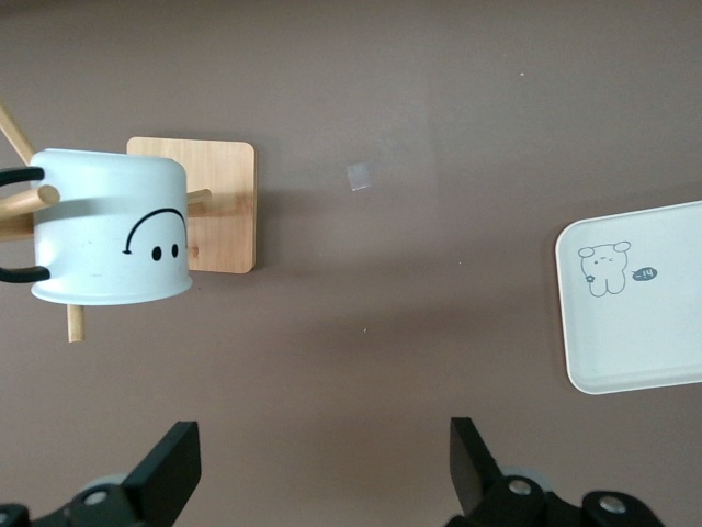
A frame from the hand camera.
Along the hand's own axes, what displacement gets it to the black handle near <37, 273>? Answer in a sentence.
The TCP reaches the black handle near <37, 273> after a tool-frame translation of 16.1 centimetres to the left, 5.3 centimetres up and 6.9 centimetres forward.
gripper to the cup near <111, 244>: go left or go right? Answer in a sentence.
Compared with the jaws, the cup near <111, 244> is off to the left.
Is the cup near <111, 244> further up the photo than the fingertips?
Yes.
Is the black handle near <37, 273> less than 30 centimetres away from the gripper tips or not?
Yes.
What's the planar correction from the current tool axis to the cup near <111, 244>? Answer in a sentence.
The in-plane displacement from the gripper axis to the cup near <111, 244> amounts to 12.2 centimetres to the left and 6.9 centimetres up.
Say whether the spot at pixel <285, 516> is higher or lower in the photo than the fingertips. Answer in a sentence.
In the photo, the spot at pixel <285, 516> appears lower than the fingertips.
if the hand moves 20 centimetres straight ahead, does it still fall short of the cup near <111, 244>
No.
